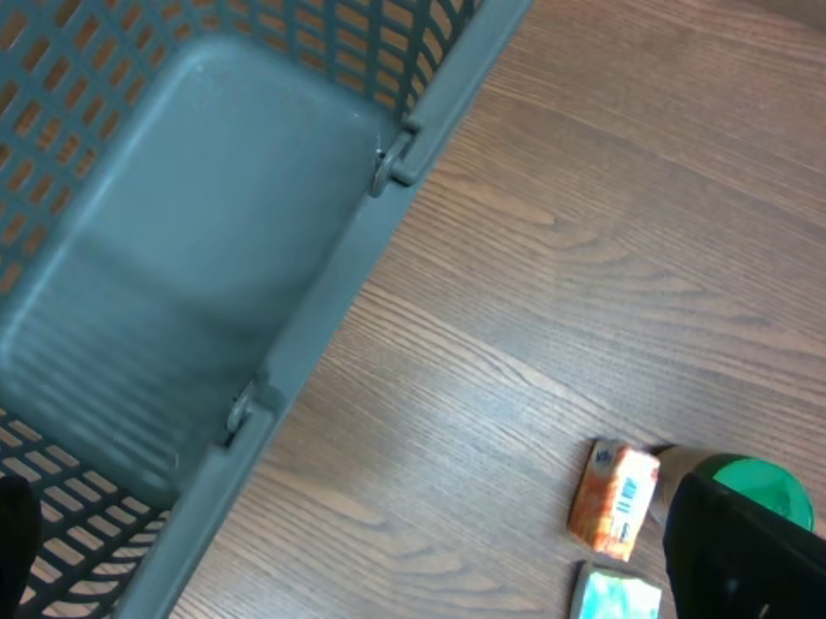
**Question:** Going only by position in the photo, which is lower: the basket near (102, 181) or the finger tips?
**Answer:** The finger tips are lower in the photo.

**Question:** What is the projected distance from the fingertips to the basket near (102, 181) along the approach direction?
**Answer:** Projected onto the approach axis, the distance from the fingertips to the basket comes to 15.5 inches.

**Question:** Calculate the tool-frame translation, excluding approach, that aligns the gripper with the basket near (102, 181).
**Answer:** The in-plane displacement from the gripper axis to the basket near (102, 181) amounts to 7.7 inches to the left and 1.4 inches down.

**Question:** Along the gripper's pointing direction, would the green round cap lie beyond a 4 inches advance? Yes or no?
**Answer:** Yes

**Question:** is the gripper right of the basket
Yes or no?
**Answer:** Yes

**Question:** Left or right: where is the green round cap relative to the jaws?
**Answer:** From the hand's current position, the green round cap is to the right.

